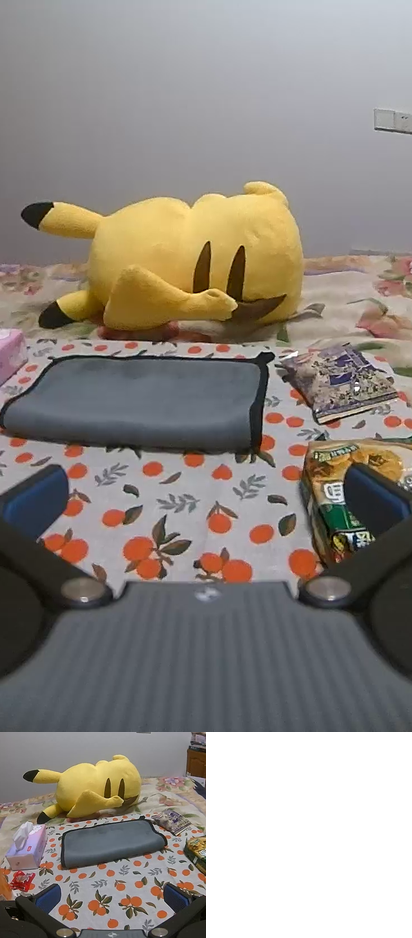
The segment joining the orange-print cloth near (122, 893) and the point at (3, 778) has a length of 180.2cm.
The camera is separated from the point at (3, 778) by 146.9cm.
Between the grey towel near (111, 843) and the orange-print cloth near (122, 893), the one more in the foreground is the orange-print cloth.
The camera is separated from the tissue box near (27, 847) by 41.0cm.
